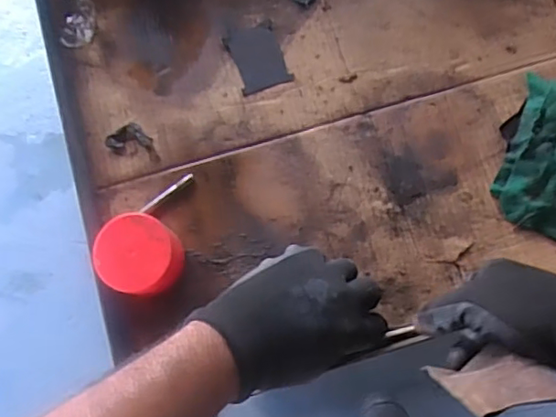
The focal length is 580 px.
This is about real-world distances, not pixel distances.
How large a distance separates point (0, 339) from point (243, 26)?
1.157 meters

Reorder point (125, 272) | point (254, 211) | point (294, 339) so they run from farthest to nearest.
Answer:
point (254, 211), point (125, 272), point (294, 339)

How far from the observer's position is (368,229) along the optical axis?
20.09 inches

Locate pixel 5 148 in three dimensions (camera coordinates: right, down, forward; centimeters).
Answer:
(-68.5, -15.0, 144.5)

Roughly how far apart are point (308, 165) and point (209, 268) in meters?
0.128

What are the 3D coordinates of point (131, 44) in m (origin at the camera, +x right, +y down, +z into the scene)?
(-0.144, -0.161, 0.564)

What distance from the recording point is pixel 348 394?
4.330 feet

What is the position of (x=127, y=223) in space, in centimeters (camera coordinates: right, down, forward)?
(-12.4, 1.2, 47.3)

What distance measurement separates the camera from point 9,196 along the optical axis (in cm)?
143.1

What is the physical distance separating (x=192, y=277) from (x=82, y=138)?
16.6cm

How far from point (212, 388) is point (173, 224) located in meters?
0.192

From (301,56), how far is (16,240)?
1114 millimetres

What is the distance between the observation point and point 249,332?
38.3 centimetres

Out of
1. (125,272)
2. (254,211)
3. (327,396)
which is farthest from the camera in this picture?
(327,396)

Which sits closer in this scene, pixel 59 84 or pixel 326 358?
pixel 326 358

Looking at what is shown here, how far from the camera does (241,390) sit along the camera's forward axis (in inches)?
14.89

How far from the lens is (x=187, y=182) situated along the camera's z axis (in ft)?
1.716

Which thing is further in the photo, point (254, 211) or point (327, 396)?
point (327, 396)

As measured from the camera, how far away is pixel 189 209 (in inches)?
20.51

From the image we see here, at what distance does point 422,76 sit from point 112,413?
15.78 inches

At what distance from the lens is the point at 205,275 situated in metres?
0.511

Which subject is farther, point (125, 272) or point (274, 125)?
point (274, 125)

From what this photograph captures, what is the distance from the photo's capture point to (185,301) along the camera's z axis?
0.502m
